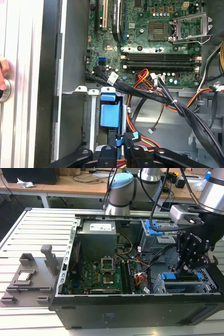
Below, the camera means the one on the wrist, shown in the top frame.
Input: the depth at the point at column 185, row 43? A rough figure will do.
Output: 11 inches or so.
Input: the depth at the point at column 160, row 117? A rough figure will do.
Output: 12 inches or so.
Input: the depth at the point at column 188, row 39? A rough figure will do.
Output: 11 inches or so.
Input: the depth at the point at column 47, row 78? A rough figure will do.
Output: 6 inches or so.
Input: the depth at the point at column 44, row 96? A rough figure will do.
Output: 6 inches or so.
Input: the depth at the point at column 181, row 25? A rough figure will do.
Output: 12 inches or so.
